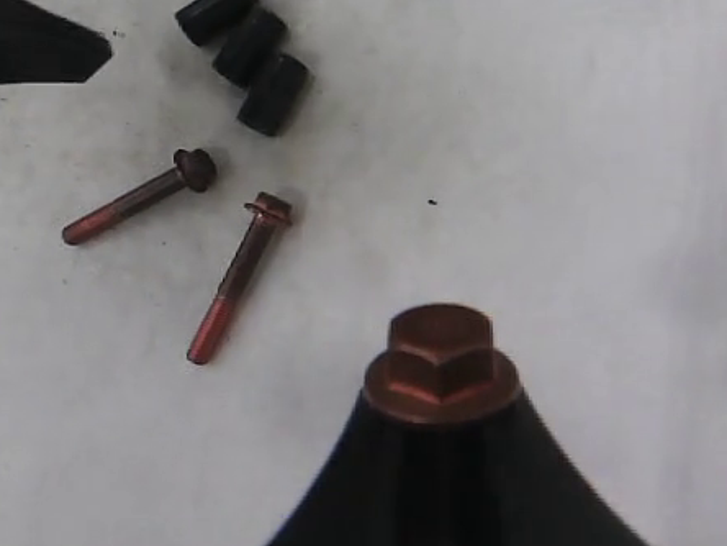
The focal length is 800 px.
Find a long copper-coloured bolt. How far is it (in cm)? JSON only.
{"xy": [272, 213], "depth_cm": 32.0}
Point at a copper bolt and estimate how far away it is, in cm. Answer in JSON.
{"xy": [439, 376], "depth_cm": 9.8}
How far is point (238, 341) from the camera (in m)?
0.325
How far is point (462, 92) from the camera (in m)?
0.322
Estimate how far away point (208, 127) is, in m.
0.347
